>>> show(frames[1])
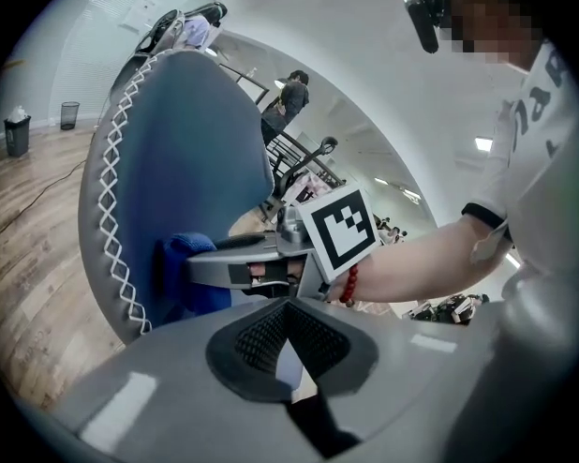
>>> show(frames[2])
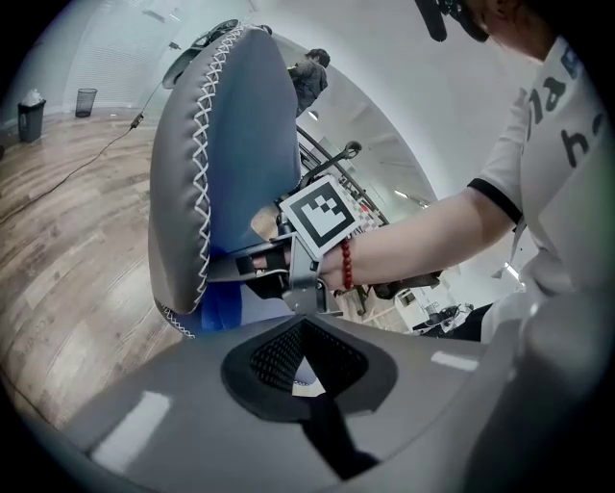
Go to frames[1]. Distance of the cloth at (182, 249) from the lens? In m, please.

0.108m.

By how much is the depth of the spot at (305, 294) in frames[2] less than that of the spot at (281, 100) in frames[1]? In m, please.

1.028m.

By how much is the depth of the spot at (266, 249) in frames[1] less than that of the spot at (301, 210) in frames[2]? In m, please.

0.026m.

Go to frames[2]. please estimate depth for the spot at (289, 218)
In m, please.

0.139m.

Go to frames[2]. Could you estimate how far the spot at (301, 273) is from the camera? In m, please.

0.144m.

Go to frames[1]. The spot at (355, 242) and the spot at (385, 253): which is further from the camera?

The spot at (385, 253).

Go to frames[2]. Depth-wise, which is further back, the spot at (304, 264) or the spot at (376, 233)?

The spot at (376, 233).

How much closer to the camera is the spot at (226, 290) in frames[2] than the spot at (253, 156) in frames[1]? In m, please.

0.113m.

